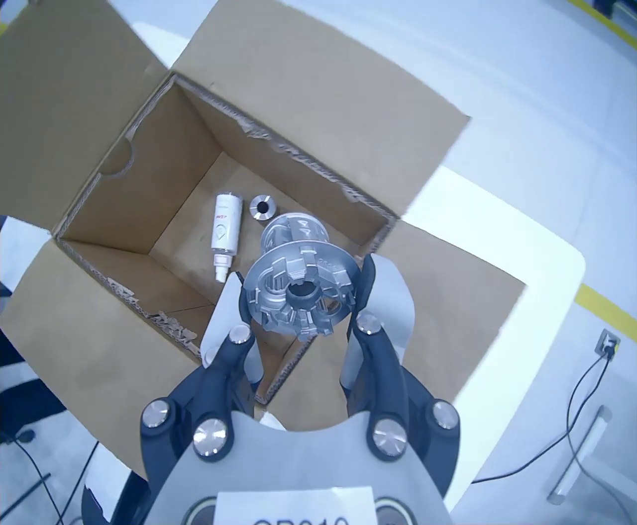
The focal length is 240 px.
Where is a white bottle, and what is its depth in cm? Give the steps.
Location: (227, 225)
Endpoints: (220, 282), (230, 193)
Span in pixels = √((230 − 220)² + (282 − 193)²) = 90 px
Real span ≈ 13.8 cm
Distance from the camera = focal length × real span / span in pixels = 240 × 13.8 / 90 = 36.8 cm
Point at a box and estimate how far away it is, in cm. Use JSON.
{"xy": [279, 84], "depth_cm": 26.5}
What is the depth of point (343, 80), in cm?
25.9
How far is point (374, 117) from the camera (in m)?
0.25
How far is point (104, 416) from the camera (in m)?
0.25
